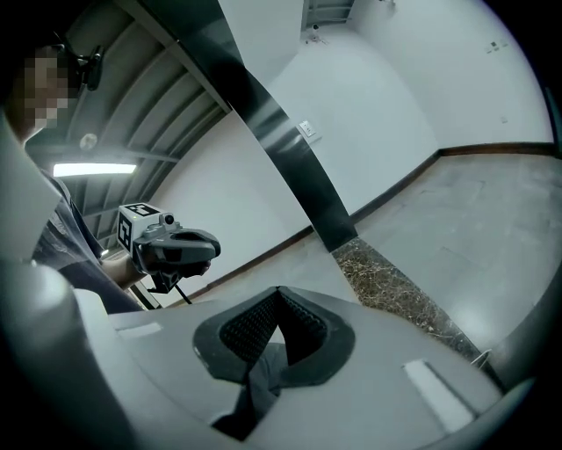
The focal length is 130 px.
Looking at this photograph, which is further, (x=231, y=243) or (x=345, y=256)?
(x=231, y=243)

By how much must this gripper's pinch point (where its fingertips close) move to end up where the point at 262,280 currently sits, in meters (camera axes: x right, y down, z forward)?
(-0.282, 0.880, 1.904)

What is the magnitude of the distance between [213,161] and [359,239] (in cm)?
262.5

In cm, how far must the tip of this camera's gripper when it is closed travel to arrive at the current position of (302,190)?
144.5

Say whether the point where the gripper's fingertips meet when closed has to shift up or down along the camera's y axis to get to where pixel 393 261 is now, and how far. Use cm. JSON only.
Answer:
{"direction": "down", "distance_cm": 28.8}

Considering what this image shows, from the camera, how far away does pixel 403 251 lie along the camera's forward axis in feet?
3.031

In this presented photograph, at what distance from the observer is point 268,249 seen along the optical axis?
8.215 ft

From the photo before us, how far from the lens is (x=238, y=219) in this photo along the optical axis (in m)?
2.387

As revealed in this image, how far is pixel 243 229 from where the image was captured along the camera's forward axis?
95.81 inches

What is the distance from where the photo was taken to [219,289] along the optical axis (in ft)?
8.653

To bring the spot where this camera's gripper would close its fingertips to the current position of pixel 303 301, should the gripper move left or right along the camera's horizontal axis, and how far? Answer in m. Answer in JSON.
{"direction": "right", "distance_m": 0.023}

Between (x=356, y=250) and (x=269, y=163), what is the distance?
1818 mm

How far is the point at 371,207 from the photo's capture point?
69.91 inches

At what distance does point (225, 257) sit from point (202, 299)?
1311 millimetres

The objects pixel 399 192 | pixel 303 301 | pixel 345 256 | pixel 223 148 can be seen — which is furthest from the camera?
pixel 223 148

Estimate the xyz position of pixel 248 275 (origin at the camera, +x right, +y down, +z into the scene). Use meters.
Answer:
(-0.629, 1.043, 2.465)

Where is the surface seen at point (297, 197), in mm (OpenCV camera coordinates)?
(193, -284, 1492)

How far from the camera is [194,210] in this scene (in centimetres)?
239.6

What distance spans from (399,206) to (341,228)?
0.906 m

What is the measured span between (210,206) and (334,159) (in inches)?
89.12

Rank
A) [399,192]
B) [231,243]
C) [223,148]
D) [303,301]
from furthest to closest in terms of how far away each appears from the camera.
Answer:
[231,243] → [223,148] → [399,192] → [303,301]

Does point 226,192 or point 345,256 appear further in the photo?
point 226,192

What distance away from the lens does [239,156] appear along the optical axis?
6.904ft

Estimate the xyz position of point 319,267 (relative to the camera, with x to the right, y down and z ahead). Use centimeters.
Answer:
(46.8, 54.5, 151.9)

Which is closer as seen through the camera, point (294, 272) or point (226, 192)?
point (294, 272)

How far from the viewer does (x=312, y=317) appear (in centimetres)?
6.7

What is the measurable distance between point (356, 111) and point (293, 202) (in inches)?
69.57
